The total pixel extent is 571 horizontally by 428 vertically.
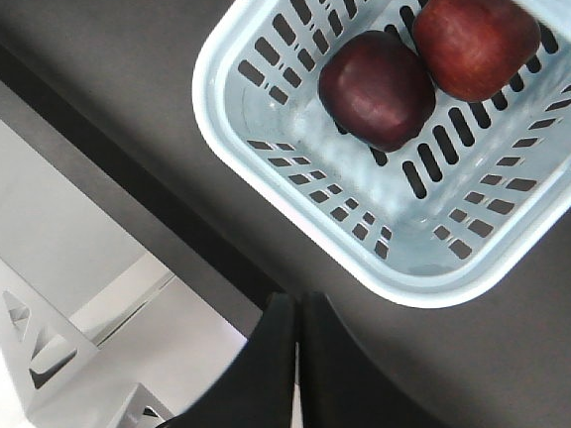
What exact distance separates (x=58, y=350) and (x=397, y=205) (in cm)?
38.5

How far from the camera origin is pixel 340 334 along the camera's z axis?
0.095 metres

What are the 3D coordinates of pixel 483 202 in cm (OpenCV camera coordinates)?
(12.6, -0.7, 31.1)

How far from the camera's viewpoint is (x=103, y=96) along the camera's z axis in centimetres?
43.2

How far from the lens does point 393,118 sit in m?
0.335

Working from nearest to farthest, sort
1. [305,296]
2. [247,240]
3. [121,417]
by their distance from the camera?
1. [305,296]
2. [247,240]
3. [121,417]

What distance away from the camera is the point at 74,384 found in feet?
1.808

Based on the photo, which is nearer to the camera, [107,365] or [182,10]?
[182,10]

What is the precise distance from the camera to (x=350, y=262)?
254 millimetres

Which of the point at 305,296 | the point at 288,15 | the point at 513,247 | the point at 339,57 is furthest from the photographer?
the point at 339,57

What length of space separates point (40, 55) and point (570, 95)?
42.4 centimetres

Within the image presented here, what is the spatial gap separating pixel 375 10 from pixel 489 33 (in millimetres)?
99

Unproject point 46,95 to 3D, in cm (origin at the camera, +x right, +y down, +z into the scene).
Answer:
(-19.7, -9.8, 41.1)

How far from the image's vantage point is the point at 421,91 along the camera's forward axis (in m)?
0.336

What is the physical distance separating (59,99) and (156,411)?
34.9 centimetres

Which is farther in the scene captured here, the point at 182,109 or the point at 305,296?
the point at 182,109

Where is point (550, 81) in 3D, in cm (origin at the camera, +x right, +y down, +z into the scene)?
(19.5, -9.8, 36.0)

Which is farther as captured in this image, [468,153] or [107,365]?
[107,365]

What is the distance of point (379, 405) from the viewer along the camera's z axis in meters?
0.072

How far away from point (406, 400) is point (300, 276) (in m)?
0.329

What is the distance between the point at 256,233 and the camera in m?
0.411

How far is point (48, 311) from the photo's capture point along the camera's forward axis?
0.483 metres

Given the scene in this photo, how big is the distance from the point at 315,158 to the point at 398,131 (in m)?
0.079
